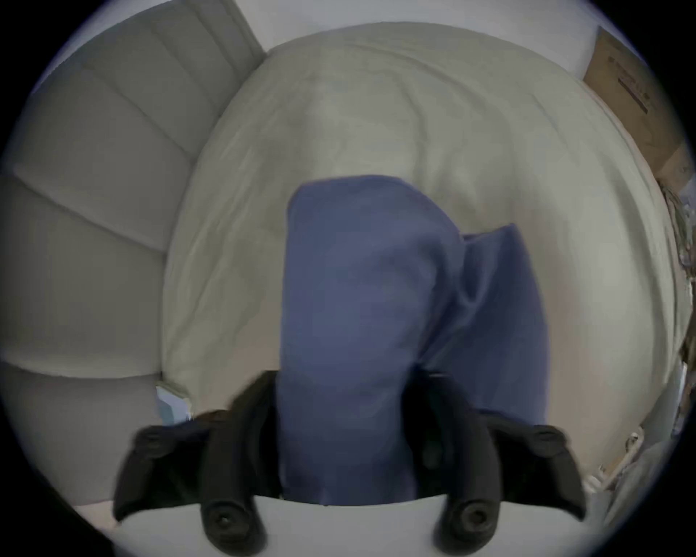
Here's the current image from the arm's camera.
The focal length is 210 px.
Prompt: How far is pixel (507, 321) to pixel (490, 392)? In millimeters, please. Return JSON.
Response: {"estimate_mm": 69}

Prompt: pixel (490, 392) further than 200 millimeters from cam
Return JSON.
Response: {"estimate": false}

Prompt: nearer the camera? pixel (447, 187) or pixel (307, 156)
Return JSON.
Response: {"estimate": "pixel (447, 187)"}

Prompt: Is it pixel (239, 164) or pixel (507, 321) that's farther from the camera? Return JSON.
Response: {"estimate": "pixel (239, 164)"}

